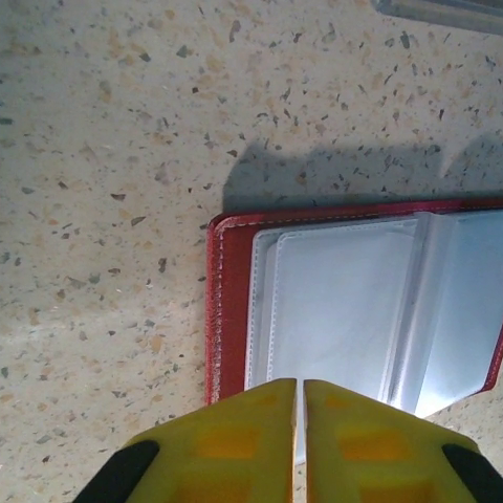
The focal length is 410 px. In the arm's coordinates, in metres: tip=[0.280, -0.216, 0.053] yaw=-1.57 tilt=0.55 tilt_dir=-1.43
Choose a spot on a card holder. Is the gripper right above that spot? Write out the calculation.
Card holder: pixel (378, 304)
Spot straight below the gripper: (239, 326)
Gap right in the picture ≈ 0.052 m
Gap up in the picture ≈ -0.006 m (measured parallel to the ground, though from here the point appears above the landing spot)
Picture right, in the arm's axes = (cos(yaw), sin(yaw)) = (cos(-1.57), sin(-1.57)) = (0.001, -1.000)
Picture up, in the arm's axes = (-sin(yaw), cos(yaw)) = (1.000, 0.001)
Move = gap right * picture right + gap up * picture up = 0.052 * (0.001, -1.000) + (-0.006) * (1.000, 0.001) = (-0.006, -0.052) m
Goal = tip + move = (0.280, -0.216) + (-0.006, -0.052) = (0.274, -0.268) m
Length of the move = sqrt((-0.006)^2 + (-0.052)^2) = 0.052 m
Lined up (within 0.02 m)? 0.052 >= 0.02, so no
